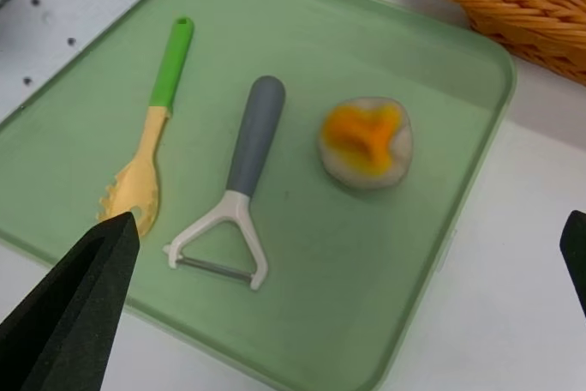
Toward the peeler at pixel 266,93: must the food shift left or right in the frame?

left

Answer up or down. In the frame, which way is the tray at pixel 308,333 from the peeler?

down

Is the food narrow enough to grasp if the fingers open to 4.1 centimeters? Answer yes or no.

no

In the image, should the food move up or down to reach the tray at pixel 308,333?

down

